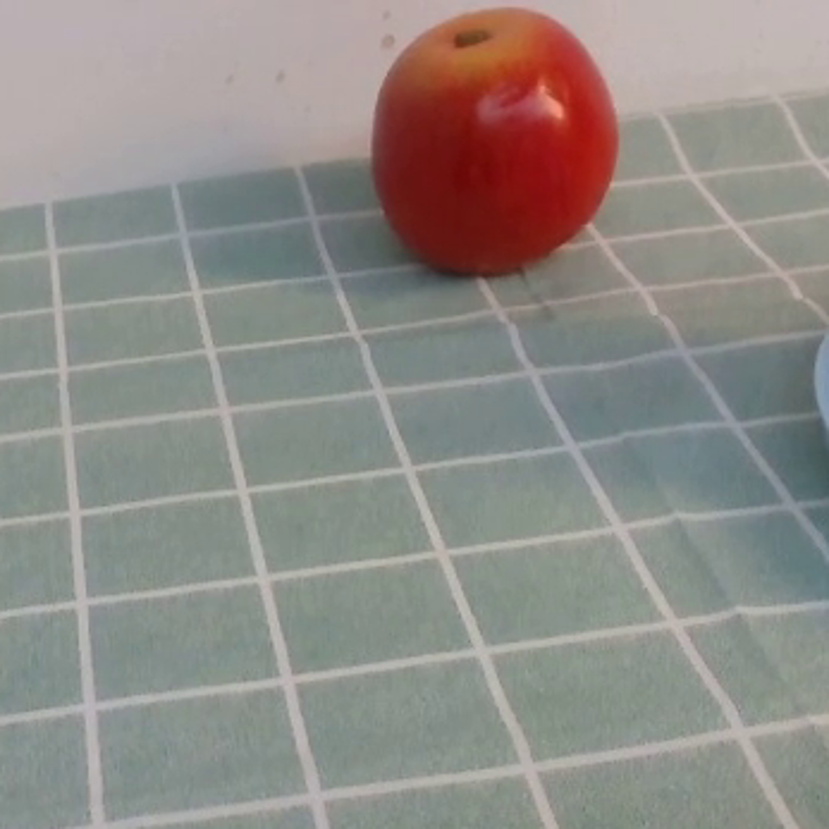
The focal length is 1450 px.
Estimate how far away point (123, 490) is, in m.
0.407
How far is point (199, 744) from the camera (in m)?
0.328
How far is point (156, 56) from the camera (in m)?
0.527
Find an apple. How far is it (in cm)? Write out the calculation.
Position in the image: (495, 132)
Opposite edges: (373, 140), (617, 140)
Apparent span = 617 − 373 = 244 px
Actual span ≈ 7.8 cm
Depth = focal length × actual span ÷ apparent span = 1450 × 7.8 ÷ 244 = 46.4 cm
